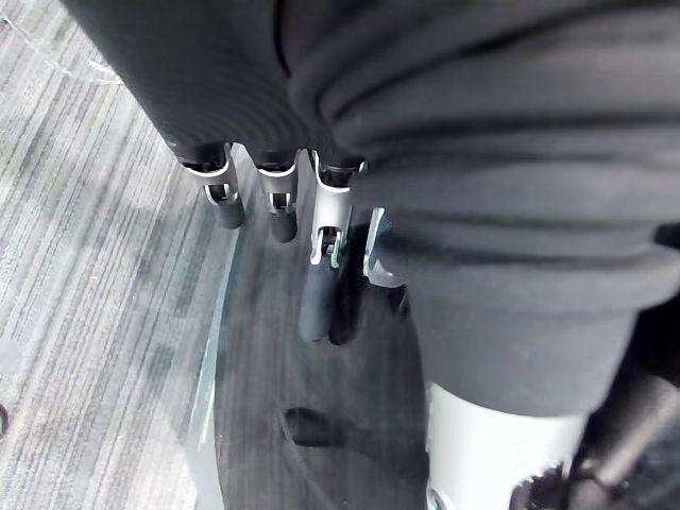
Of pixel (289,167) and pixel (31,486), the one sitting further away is pixel (31,486).
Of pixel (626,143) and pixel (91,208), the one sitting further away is pixel (91,208).
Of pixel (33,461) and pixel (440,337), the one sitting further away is pixel (33,461).
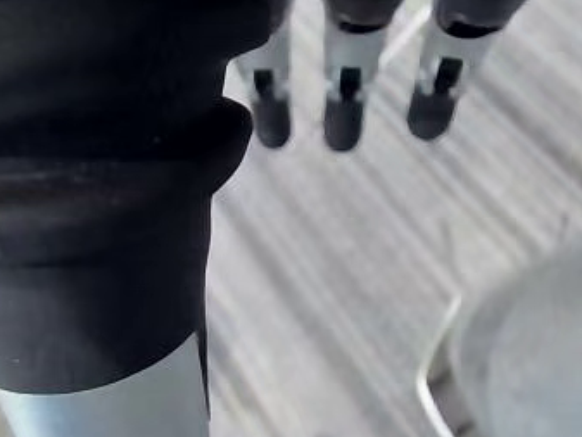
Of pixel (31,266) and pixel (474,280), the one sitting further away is pixel (474,280).
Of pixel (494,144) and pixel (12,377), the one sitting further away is pixel (494,144).
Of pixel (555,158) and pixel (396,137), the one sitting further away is pixel (396,137).
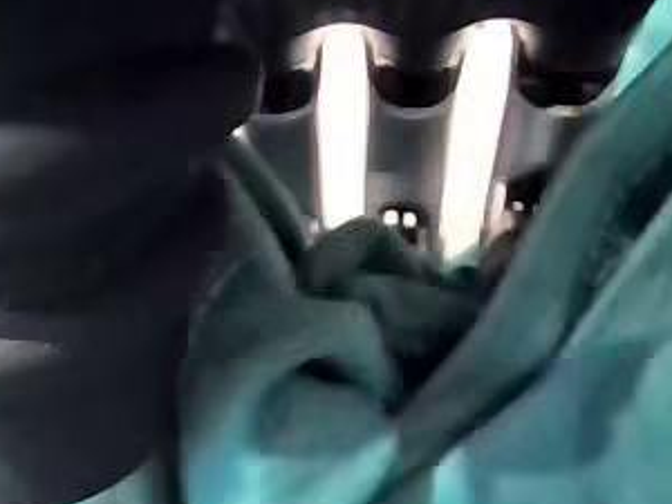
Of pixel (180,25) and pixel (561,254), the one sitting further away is pixel (561,254).
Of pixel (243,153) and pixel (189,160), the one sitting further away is pixel (243,153).
